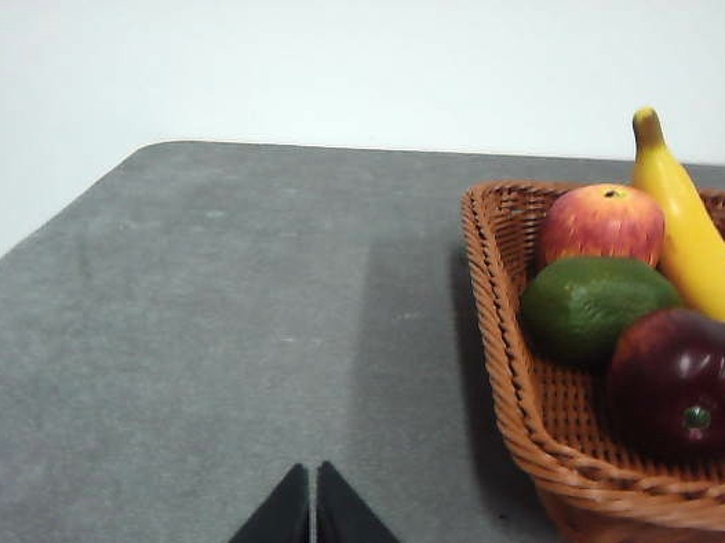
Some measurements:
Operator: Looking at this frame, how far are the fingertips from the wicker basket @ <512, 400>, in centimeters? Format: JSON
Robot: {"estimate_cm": 14}
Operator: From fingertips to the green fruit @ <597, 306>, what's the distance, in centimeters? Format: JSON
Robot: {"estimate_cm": 24}
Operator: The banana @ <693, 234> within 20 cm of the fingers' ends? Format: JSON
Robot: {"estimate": false}
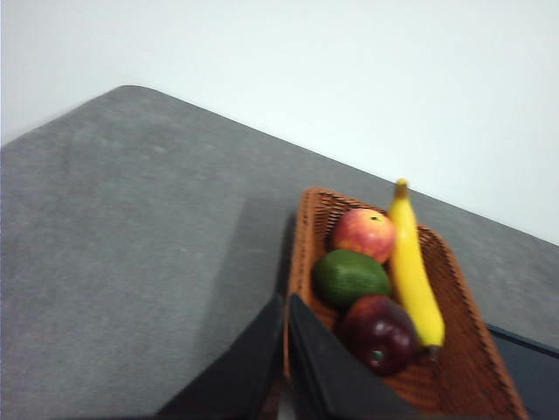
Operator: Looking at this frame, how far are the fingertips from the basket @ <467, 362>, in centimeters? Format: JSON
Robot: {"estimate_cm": 30}
